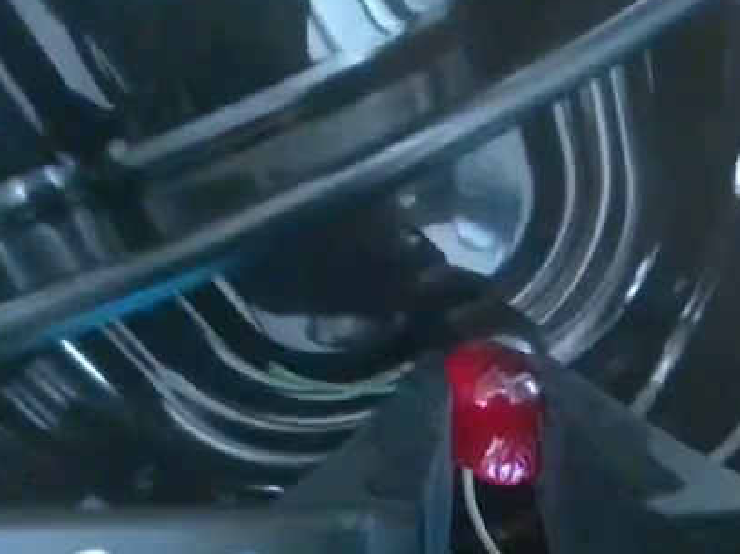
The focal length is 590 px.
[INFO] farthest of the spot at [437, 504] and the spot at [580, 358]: spot at [580, 358]
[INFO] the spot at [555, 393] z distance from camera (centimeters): 8.8
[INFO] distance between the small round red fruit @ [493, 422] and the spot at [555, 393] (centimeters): 1.1
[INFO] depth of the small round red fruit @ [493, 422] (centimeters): 8.7
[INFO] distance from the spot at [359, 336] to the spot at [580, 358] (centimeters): 4.6
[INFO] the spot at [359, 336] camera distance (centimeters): 12.0
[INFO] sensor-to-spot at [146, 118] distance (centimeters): 10.5
